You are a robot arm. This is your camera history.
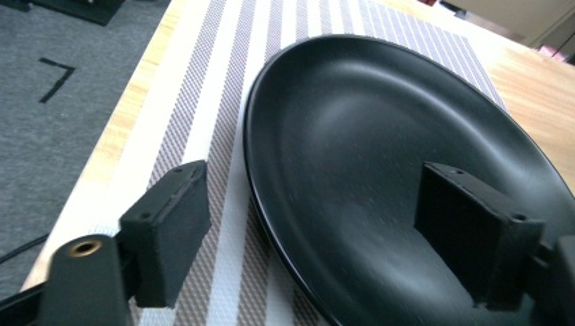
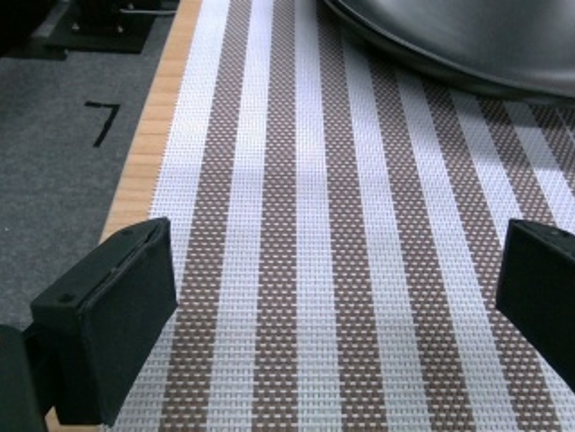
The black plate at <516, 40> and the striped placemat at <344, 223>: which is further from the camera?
The black plate.
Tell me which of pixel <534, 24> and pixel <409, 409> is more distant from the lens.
Pixel <534, 24>.
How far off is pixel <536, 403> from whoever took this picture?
9.9 centimeters.
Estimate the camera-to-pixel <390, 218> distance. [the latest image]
13.0 centimeters.
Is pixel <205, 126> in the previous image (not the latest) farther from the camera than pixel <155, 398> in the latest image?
Yes.
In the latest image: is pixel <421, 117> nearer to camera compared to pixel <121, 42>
Yes.
